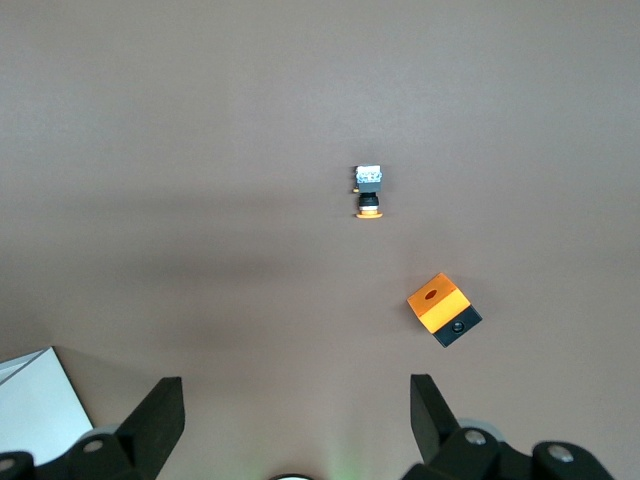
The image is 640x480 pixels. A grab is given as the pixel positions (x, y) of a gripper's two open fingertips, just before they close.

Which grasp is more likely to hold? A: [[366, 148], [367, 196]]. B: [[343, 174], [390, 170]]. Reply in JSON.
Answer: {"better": "B", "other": "finger_hits_object"}

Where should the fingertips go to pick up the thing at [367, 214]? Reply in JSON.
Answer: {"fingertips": [[349, 192], [385, 190]]}

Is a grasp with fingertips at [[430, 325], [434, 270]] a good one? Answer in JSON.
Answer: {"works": false, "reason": "finger_hits_object"}

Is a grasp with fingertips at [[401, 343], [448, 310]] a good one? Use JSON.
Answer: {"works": false, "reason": "finger_hits_object"}

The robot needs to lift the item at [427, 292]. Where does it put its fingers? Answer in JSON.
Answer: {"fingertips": [[420, 329], [468, 292]]}

